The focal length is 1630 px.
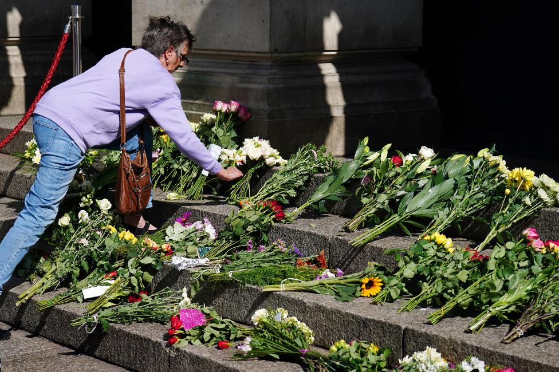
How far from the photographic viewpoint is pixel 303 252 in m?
9.49

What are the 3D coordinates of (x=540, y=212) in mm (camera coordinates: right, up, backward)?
(1364, -136, -8500)

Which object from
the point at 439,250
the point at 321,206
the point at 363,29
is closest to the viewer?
the point at 439,250

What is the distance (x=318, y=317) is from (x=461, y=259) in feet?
2.62

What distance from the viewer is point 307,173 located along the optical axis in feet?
34.3

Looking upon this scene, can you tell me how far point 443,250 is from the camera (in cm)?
816

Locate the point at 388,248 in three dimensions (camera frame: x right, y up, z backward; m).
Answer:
(0.58, -0.33, -8.67)

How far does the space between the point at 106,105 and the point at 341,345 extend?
2.52 meters

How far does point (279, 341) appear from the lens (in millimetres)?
7746

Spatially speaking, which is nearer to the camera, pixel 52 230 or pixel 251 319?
pixel 251 319

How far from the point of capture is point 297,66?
11852 millimetres

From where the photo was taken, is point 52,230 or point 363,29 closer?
point 52,230

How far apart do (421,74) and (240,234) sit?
407 cm

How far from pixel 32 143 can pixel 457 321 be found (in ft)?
16.1

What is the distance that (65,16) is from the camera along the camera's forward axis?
54.6 ft

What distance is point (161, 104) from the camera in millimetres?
9328

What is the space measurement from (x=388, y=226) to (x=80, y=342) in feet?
6.07

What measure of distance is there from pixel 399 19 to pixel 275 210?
343 cm

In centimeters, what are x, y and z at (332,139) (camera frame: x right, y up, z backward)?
(39, 35, -1205)

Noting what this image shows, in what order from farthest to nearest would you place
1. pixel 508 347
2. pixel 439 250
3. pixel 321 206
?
pixel 321 206
pixel 439 250
pixel 508 347

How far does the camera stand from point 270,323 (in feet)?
25.8

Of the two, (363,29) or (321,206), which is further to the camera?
(363,29)

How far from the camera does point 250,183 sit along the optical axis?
1112cm
